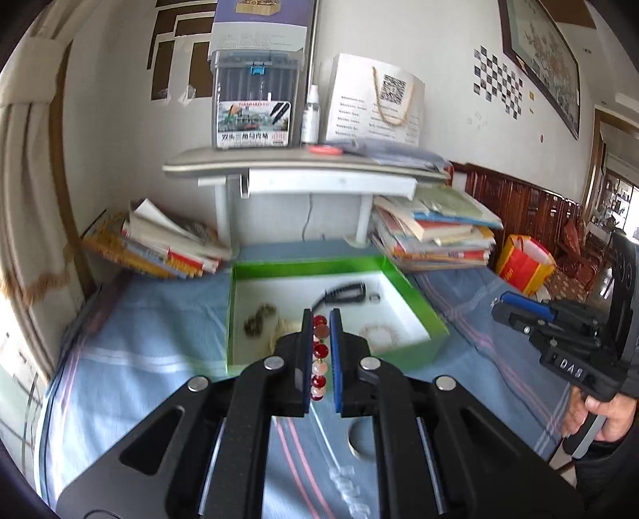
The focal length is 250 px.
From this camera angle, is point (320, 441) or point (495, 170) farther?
point (495, 170)

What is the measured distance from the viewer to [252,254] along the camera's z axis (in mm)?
573

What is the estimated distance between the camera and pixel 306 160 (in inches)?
11.88

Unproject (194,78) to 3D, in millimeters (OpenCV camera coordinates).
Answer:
(-272, -381, 381)

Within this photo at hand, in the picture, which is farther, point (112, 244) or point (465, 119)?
point (465, 119)

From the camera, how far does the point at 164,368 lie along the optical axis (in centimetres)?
25.9

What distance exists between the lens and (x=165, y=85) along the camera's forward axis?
362mm

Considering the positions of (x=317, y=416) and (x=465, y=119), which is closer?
(x=317, y=416)

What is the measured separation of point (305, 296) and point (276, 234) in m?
0.266

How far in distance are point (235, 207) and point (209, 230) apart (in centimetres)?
8.6

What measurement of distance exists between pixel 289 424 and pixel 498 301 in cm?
25.3

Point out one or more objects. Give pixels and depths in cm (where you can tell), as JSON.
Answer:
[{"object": "brown bead bracelet", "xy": [260, 317]}, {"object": "blue bedspread", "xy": [131, 331], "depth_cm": 29.7}, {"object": "silver bangle", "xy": [360, 445]}, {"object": "green box", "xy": [435, 319], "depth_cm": 30.4}, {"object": "pale bracelet", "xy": [378, 333]}]

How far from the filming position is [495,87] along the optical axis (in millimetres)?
610

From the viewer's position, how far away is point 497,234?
937 mm

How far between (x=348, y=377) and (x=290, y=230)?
23.16 inches

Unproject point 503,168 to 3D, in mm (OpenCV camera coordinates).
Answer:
(815, -377, 813)

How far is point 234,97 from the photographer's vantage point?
0.323m

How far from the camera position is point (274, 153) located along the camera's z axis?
332mm
